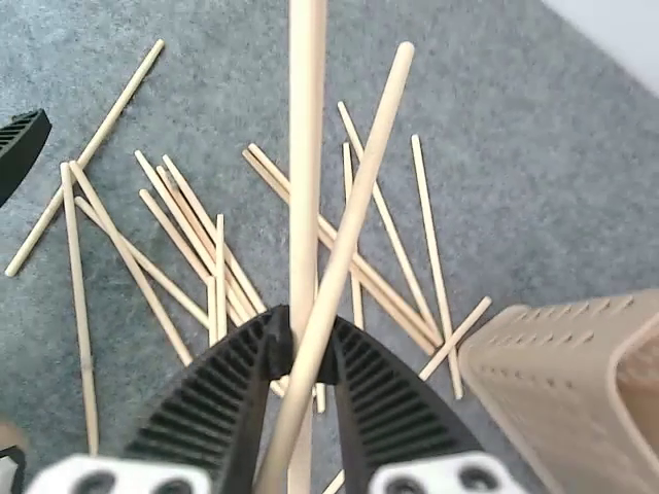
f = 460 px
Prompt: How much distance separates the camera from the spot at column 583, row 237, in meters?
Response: ~0.355 m

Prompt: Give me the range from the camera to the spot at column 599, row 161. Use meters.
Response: ~0.370 m

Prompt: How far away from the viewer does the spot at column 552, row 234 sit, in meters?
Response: ~0.353 m

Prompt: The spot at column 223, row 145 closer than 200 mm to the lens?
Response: no

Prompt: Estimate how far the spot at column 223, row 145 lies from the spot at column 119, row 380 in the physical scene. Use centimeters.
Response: ~17.2 cm

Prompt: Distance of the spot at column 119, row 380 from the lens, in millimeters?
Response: ~298 mm

